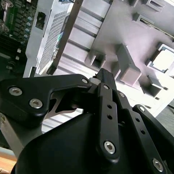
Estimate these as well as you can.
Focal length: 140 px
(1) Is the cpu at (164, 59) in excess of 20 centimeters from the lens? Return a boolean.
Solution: True
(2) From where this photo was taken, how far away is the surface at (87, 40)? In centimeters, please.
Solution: 34.9 centimeters
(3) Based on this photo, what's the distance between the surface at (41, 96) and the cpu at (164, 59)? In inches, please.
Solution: 13.4 inches
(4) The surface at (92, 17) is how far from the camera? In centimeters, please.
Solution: 32.1 centimeters
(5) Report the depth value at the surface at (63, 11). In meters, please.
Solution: 0.236 meters
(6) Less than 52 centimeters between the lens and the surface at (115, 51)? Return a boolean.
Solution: True
